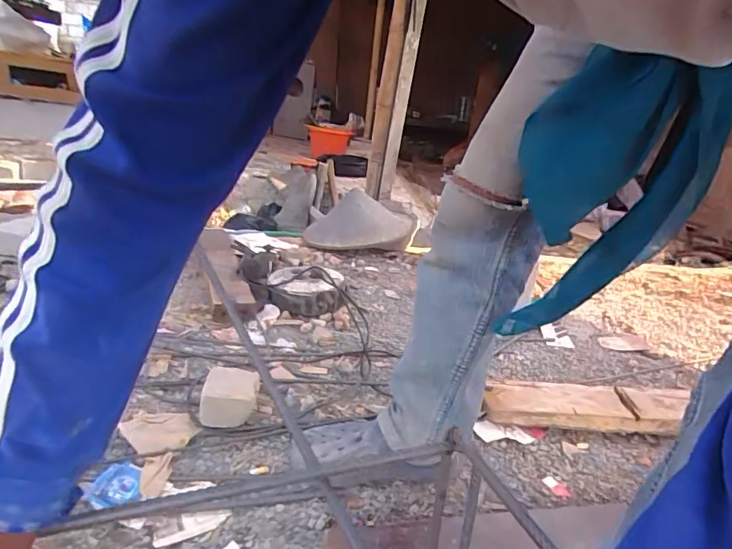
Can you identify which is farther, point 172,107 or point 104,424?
point 104,424

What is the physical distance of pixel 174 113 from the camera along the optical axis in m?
0.266

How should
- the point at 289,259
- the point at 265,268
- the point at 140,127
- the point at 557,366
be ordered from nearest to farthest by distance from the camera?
the point at 140,127, the point at 557,366, the point at 265,268, the point at 289,259

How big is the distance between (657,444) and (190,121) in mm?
989

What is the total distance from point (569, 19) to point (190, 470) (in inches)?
28.54

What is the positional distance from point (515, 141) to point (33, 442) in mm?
488

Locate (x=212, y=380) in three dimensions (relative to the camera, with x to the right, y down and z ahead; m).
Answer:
(-0.255, 0.176, 0.798)

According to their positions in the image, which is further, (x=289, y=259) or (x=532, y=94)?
(x=289, y=259)

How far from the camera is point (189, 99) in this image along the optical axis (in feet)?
0.874

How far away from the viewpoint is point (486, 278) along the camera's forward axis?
23.82 inches

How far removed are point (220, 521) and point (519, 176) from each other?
57.9 cm

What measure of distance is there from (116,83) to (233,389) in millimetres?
615

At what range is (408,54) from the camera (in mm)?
1854

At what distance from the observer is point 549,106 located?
0.480 meters

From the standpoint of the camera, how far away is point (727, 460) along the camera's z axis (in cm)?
16.6

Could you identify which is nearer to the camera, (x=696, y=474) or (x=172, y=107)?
(x=696, y=474)

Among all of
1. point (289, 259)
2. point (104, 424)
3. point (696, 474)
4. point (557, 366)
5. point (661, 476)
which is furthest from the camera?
point (289, 259)

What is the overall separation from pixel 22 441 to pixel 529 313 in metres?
0.494

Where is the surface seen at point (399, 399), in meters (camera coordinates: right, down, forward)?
(0.050, 0.187, 0.720)

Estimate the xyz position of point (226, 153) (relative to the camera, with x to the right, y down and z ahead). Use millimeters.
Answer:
(-84, -72, 289)

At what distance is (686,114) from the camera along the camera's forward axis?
0.437 meters

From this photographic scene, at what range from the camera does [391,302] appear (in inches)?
54.47

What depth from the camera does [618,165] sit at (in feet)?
1.541
